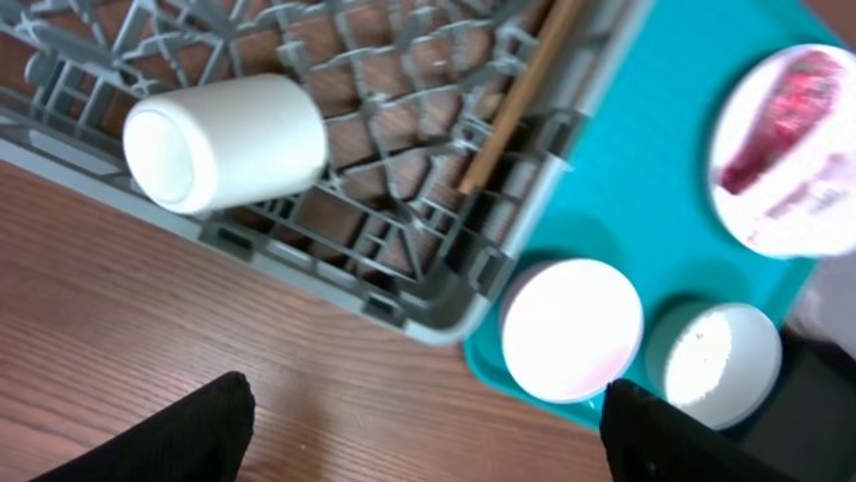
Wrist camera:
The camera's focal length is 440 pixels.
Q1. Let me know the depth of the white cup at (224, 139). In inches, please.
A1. About 8.3 in

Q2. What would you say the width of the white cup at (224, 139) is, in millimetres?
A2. About 63 mm

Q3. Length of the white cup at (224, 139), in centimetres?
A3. About 10.0 cm

